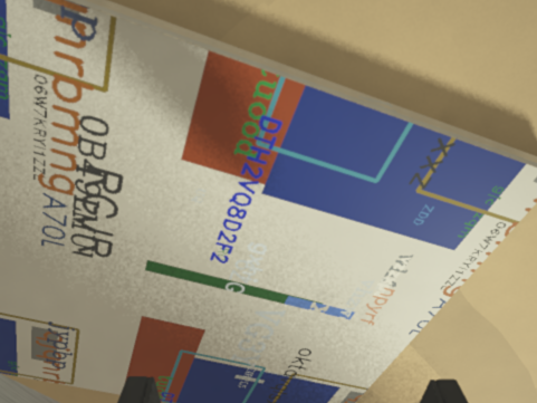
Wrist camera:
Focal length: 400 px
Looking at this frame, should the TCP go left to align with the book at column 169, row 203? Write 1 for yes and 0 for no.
1

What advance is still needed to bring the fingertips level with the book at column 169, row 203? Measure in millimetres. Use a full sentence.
Along the tool axis, the book at column 169, row 203 sits beyond the tool tip by 39 mm.

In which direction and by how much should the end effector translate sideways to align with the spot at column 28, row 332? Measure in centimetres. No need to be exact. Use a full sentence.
Lining my fingers up with the spot at column 28, row 332 takes a sideways move of 11 cm to the left.

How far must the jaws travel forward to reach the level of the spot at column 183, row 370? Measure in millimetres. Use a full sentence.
The remaining forward travel before the fingers are even with the spot at column 183, row 370 is 38 mm.

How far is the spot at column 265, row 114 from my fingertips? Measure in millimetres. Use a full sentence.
The distance from the fingertips to the spot at column 265, row 114 is 85 mm.

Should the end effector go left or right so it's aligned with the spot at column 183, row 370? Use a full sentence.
In this image, the spot at column 183, row 370 sits on the gripper's left.

